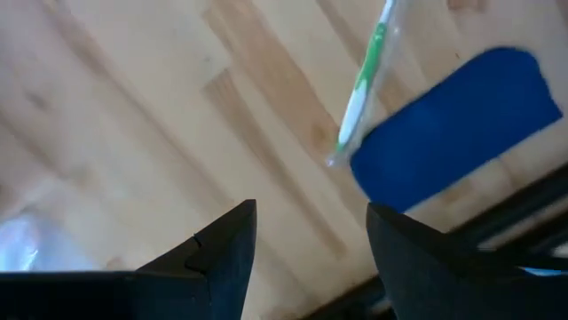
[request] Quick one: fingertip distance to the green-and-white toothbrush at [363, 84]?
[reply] 195 mm
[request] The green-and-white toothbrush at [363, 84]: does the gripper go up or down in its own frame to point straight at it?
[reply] up
